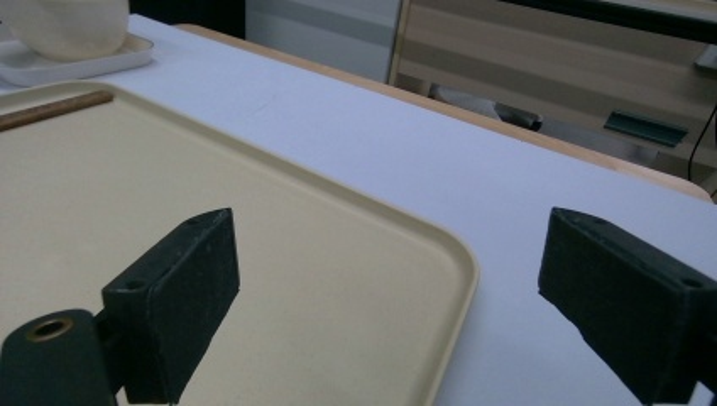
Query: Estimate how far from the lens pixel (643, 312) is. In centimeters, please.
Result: around 6.7 centimeters
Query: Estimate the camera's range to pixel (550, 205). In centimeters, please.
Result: around 29.2 centimeters
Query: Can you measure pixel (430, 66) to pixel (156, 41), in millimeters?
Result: around 1117 millimeters
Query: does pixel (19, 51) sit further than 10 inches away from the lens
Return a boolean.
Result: true
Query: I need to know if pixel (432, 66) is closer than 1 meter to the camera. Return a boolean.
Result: false
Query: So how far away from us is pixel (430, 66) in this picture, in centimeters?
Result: around 140.7 centimeters
